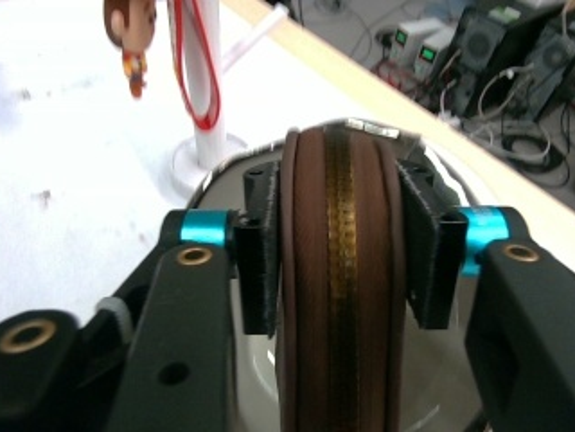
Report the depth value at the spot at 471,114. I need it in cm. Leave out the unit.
145
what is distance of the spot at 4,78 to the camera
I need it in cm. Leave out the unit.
33
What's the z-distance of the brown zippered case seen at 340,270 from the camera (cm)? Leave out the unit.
9
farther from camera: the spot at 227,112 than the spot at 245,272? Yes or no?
Yes
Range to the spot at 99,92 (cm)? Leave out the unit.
33
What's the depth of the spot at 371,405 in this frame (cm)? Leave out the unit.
9
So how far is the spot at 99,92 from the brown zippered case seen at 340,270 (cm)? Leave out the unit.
32
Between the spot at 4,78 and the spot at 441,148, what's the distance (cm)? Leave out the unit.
37
